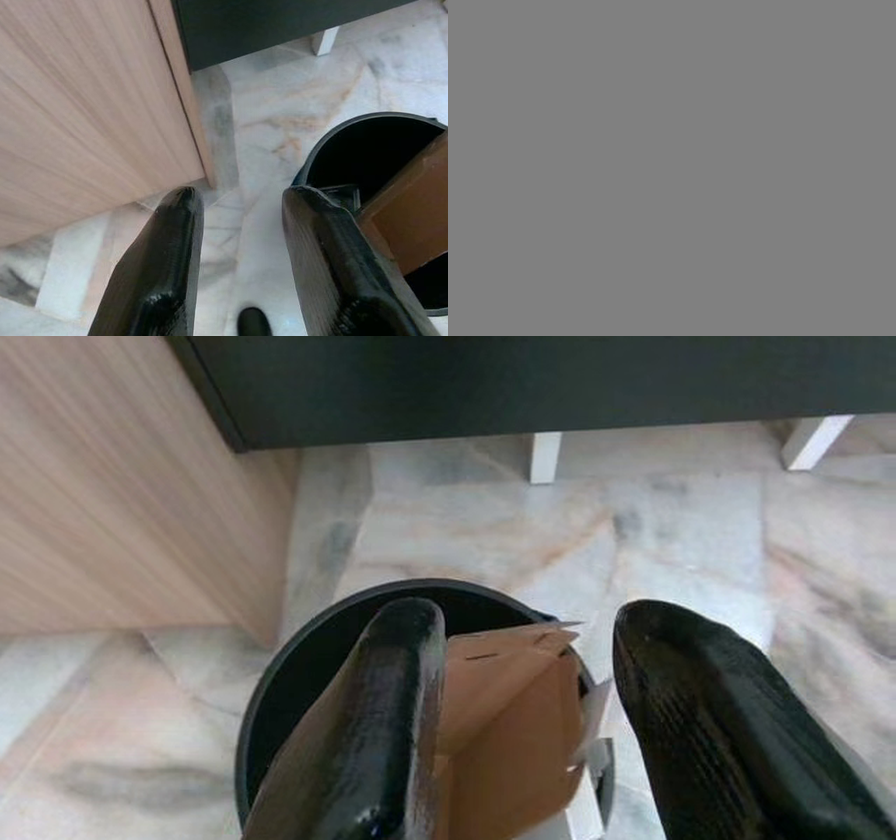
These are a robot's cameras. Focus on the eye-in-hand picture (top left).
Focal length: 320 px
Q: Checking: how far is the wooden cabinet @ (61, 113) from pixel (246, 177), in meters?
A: 0.499 meters
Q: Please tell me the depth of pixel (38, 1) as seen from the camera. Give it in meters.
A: 0.204 meters
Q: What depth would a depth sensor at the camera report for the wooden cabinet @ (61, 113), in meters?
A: 0.311 meters
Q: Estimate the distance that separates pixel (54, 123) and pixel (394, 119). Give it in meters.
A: 0.459 meters
